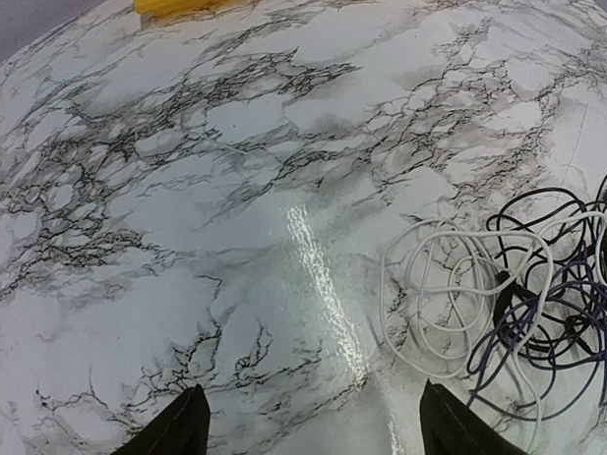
What is the distance between the camera and pixel (x=508, y=382)? (in millimetres)
Answer:
around 149 mm
What is the distance between the camera and pixel (x=417, y=194)? (in millimetres)
Answer:
around 197 mm
What is the distance between the camera and pixel (x=434, y=178)? (in millimetres)
Answer:
around 201 mm
What is the distance between the camera and pixel (x=148, y=398)? (in millimetres)
Answer:
around 157 mm
What is the distance between the camera and pixel (x=217, y=414)? (in millimetres)
Answer:
around 153 mm
What is the distance between the camera and pixel (x=89, y=408)? (in millimetres)
Answer:
around 153 mm
depth of pixel (x=493, y=132)
(in millimetres)
Answer:
around 215 mm
